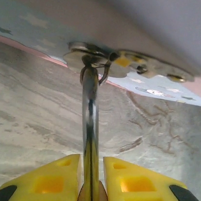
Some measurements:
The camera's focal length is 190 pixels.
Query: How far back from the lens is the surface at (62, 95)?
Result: approx. 10.0 cm
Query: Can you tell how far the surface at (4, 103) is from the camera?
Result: approx. 8.3 cm
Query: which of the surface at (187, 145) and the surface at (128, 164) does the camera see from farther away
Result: the surface at (187, 145)
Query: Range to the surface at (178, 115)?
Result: approx. 17.9 cm
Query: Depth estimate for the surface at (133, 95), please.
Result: approx. 13.6 cm
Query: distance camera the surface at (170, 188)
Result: approx. 6.2 cm
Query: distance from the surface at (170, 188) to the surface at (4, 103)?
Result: approx. 7.4 cm
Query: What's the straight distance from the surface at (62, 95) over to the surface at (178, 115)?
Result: approx. 12.2 cm
